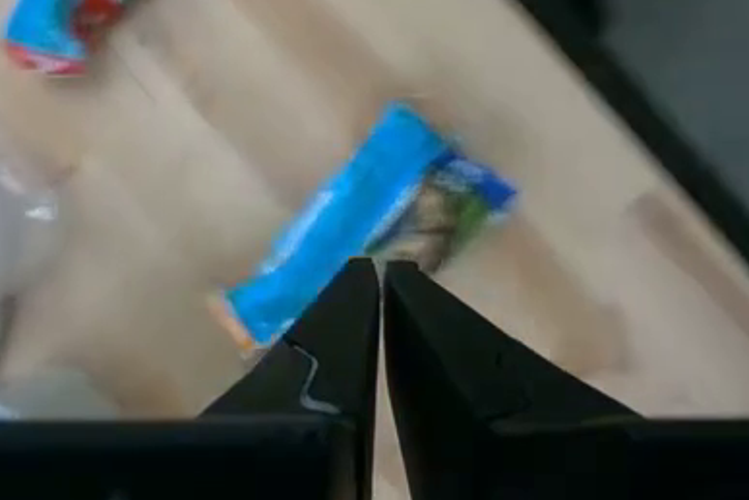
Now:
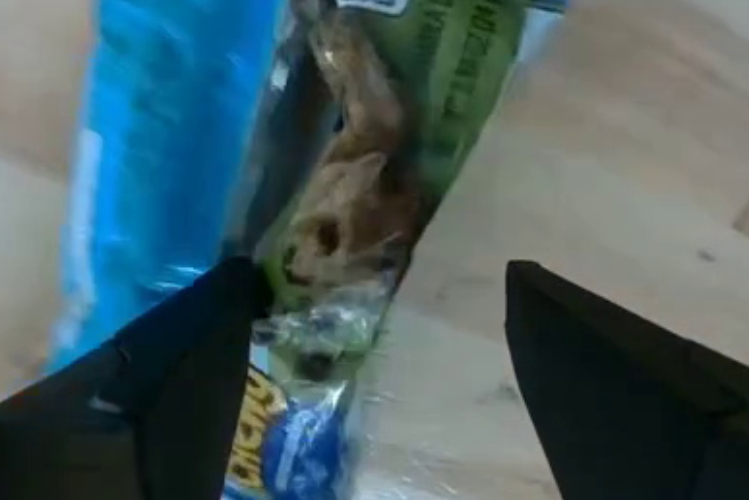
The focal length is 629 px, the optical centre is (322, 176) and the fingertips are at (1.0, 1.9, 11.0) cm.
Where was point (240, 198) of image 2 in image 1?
[373, 235]
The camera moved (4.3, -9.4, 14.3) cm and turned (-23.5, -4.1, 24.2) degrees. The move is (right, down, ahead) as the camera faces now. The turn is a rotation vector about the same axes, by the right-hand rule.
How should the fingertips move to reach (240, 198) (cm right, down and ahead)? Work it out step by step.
In image 1: (373, 235)
Lens distortion: small
Corrected for the turn = (373, 235) rotated by (23.5, 4.1, -24.2) degrees = (386, -61)
Shift in y = -61 - 198 = -259 px
Pixels from centre = -61 - 176 = -237 px
Depth = (focal length * move down - pixels from centre * move ahead) / shift = (629 * (-9.4) - (-237) * 14.3) / (-259) = (-5912.6 - (-3389.1)) / (-259) = -2523.5 / (-259) = 9.7 cm
Right of the camera = (x - centre x) * depth / focal length = (240 - 322) * 9.7 / 629 = -1.3 cm
Down from the camera = (y - centre y) * depth / focal length = (198 - 176) * 9.7 / 629 = 0.3 cm
From the fingertips = (right, down, depth) - fingertips = (-1.3, 0.3, 9.7) - (1.0, 1.9, 11.0) = (-2.3, -1.6, -1.3) cm
Is that point where the fingertips would close? no
